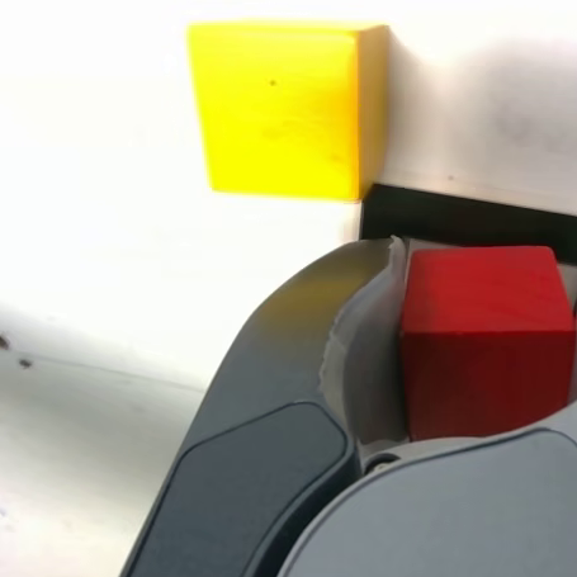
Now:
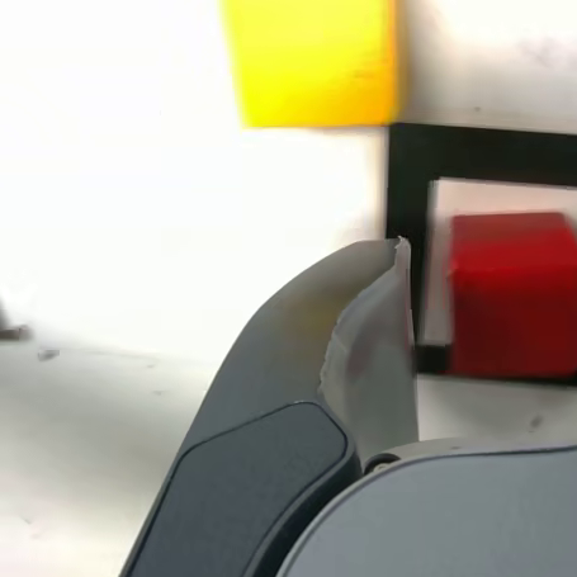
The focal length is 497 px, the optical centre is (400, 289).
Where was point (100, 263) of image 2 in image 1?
[80, 283]
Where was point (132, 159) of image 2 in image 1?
[115, 190]
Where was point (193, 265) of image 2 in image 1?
[169, 294]
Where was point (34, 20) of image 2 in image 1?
[28, 55]
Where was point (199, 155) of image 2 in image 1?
[179, 193]
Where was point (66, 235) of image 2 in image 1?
[49, 253]
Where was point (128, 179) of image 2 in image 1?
[110, 208]
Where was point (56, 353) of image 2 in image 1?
[32, 362]
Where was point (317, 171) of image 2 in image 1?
[292, 220]
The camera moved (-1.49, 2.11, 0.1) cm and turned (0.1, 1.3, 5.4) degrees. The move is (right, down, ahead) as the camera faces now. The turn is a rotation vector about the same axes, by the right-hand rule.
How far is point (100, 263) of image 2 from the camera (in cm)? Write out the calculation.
Same point in image 1: (80, 283)
Lens distortion: small
Without the rotation = (80, 283) rotated by (-0.1, -1.3, -5.4) degrees = (65, 315)
Parallax in y = 315 - 263 = 52 px
Pixels from centre = 315 - 289 = 26 px
Depth = (focal length × move down - pixels from centre × move ahead) / parallax = (497 × 2.11 - 26 × 0.1) / 52 = (1048.67 - 2.6) / 52 = 1046.07 / 52 = 20.1 cm
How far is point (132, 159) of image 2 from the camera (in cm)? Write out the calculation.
Same point in image 1: (115, 190)
Lens distortion: small
Without the rotation = (115, 190) rotated by (-0.1, -1.3, -5.4) degrees = (92, 218)
Parallax in y = 218 - 159 = 59 px
Pixels from centre = 218 - 289 = -71 px
Depth = (focal length × move down - pixels from centre × move ahead) / parallax = (497 × 2.11 - (-71) × 0.1) / 59 = (1048.67 - (-7.1)) / 59 = 1055.77 / 59 = 17.9 cm
